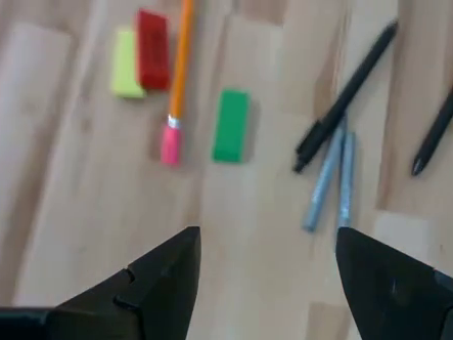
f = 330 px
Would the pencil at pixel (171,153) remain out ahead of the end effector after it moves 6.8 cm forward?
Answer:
yes
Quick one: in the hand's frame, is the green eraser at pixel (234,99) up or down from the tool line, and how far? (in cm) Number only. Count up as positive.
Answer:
3.4
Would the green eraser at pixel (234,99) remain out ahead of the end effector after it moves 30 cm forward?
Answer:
no
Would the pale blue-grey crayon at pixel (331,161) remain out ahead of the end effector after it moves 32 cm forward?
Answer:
no
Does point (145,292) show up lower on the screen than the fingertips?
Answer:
yes
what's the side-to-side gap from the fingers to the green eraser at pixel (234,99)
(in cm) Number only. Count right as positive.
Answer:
-1.7
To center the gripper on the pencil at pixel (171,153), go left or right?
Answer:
left
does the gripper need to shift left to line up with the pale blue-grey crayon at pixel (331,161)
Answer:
no
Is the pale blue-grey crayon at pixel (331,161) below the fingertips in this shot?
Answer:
no
